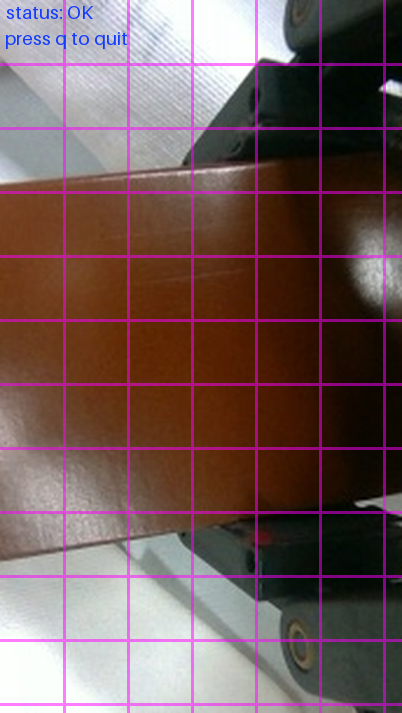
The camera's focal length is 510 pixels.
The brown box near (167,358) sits eight centimetres from the camera.
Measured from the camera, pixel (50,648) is thirteen centimetres away.
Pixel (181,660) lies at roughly thirteen centimetres from the camera.
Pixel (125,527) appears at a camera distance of seven centimetres.
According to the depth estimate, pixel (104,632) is thirteen centimetres from the camera.
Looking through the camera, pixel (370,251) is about eight centimetres away.
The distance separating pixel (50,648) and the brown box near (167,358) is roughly ten centimetres.
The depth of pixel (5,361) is seven centimetres.
